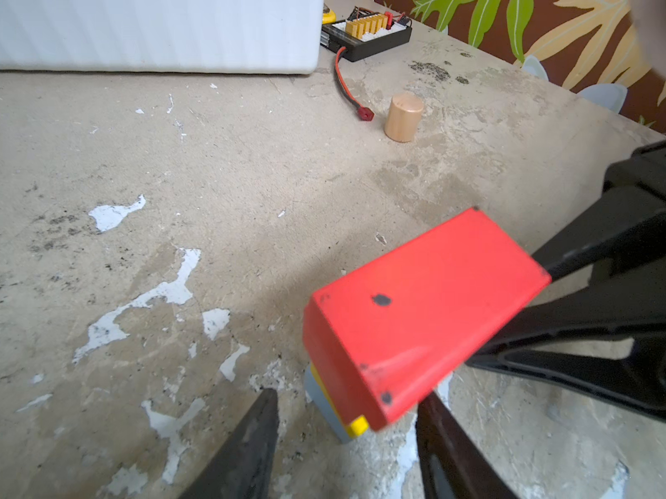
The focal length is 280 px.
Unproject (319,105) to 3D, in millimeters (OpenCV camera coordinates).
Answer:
(-13, -137, 283)

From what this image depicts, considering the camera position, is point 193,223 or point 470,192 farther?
point 470,192

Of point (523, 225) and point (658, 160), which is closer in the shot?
point (658, 160)

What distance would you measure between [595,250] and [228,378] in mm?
157

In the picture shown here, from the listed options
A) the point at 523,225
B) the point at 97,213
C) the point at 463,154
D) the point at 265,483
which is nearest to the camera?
the point at 265,483

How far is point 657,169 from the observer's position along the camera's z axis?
9.7 cm

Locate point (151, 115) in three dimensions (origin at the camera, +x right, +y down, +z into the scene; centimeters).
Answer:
(-15.1, -10.5, 24.1)

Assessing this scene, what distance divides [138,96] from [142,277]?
183mm

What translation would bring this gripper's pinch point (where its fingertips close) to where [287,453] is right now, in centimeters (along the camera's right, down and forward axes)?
(-2.3, 3.1, 2.6)

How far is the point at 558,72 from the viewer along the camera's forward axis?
1.448 feet

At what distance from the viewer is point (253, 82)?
0.962 ft

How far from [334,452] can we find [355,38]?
0.41 metres

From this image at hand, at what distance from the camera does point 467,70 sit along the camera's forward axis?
1.269ft

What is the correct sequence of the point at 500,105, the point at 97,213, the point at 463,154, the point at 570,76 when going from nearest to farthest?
the point at 97,213 < the point at 463,154 < the point at 500,105 < the point at 570,76

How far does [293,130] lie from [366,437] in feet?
0.74

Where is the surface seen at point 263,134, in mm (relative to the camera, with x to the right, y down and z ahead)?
(-59, -93, 245)

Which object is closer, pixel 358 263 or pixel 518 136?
pixel 358 263

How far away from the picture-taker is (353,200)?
211mm

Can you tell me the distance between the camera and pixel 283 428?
0.411ft

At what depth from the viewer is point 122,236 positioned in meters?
0.17

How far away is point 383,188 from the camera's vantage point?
8.78 inches

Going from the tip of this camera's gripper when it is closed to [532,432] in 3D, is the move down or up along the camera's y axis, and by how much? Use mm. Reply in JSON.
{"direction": "down", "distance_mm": 34}

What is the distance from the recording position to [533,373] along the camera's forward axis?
0.11 m

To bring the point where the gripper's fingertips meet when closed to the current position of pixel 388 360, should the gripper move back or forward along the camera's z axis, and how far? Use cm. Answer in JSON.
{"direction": "back", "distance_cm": 3.7}

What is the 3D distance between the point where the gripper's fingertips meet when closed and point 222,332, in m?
0.08

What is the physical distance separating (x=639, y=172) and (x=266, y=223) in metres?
0.18

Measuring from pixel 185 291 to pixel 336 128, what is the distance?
0.611ft
